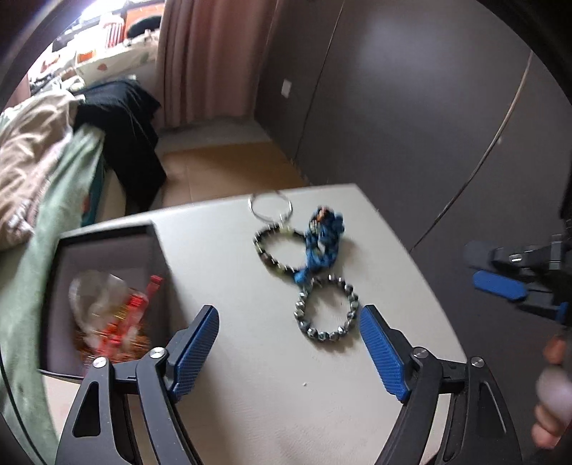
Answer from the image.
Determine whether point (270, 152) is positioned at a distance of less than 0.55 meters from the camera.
no
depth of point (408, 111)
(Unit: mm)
Point (408, 111) has a depth from the camera of 468 millimeters.
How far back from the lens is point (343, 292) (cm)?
The depth of point (343, 292) is 20.9 centimeters.
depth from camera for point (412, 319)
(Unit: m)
The range from the camera to point (412, 319) is 0.201 meters.
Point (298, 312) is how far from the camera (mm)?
Point (298, 312) sits 181 millimeters from the camera.
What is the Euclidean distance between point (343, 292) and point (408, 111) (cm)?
As the crow flies, point (343, 292) to point (408, 111) is 58.1 centimeters.
